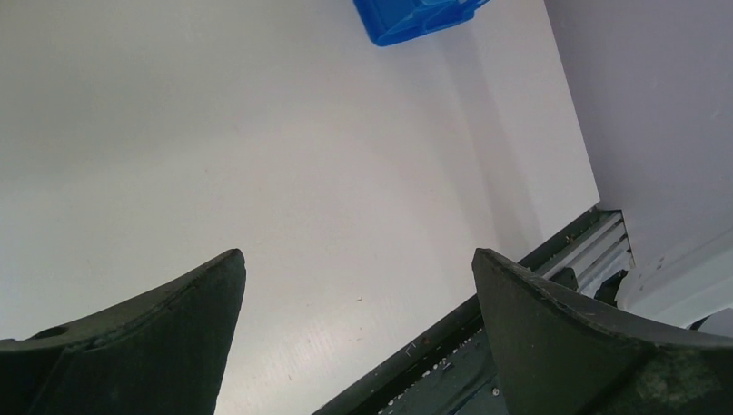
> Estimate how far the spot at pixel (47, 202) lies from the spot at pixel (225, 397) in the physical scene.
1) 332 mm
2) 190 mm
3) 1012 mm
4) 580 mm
2) 190 mm
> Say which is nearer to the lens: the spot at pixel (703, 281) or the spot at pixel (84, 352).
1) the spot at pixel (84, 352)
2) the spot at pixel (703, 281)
1) the spot at pixel (84, 352)
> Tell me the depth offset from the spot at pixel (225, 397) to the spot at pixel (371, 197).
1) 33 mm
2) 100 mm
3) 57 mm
2) 100 mm
